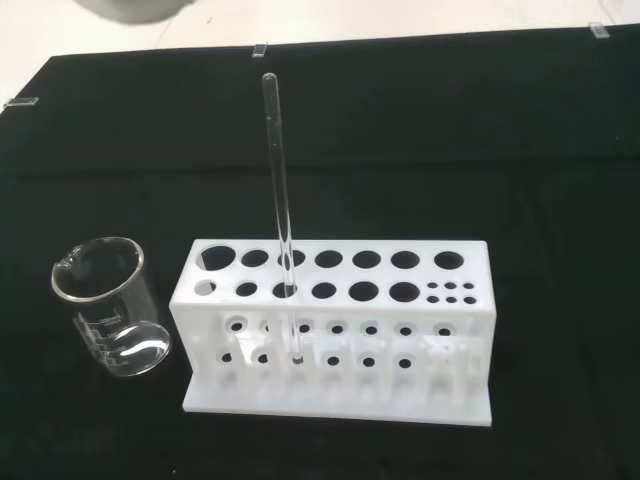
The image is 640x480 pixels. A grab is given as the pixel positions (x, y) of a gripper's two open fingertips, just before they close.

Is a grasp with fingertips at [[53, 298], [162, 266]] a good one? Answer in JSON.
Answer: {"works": true}

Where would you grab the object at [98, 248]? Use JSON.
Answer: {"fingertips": [[51, 318], [164, 268]]}

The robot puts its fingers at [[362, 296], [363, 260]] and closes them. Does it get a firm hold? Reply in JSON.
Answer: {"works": false, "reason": "finger_hits_object"}

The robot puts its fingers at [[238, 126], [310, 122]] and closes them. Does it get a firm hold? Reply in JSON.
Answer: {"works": true}

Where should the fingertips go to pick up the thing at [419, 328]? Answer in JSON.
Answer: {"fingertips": [[289, 139], [295, 103]]}

